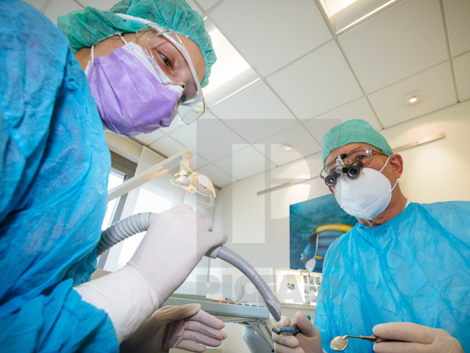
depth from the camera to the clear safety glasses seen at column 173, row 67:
48.6 cm
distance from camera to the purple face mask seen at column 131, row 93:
42.9 cm
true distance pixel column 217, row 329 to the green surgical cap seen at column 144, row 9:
54.3 cm
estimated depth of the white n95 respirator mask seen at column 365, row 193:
60.8 cm
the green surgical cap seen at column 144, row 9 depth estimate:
53.6 cm
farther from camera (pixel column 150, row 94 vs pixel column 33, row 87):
pixel column 150, row 94
